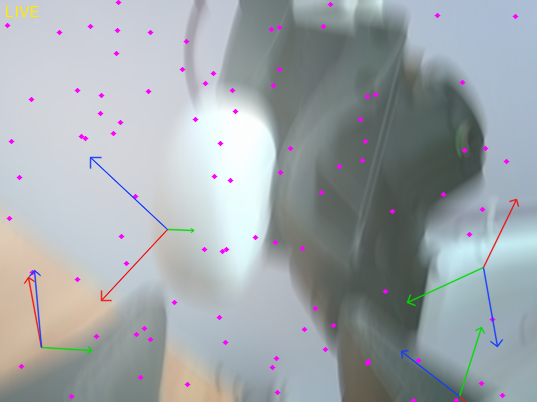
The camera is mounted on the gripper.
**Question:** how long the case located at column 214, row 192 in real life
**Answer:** 4.6 cm

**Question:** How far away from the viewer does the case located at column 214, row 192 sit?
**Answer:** 12.5 cm

